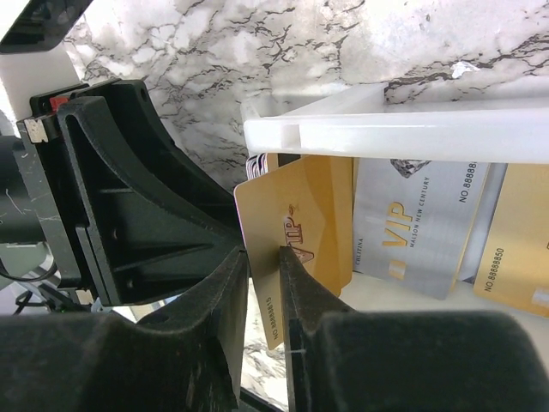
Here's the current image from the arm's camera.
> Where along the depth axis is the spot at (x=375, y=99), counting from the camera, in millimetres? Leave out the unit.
143
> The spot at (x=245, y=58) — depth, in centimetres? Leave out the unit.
18.5
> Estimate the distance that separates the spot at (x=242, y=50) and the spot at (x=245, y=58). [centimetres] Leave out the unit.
0.5
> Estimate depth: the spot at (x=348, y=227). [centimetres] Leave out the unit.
18.6
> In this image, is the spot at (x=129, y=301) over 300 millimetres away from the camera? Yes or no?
no
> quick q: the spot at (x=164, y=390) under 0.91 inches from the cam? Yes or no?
no
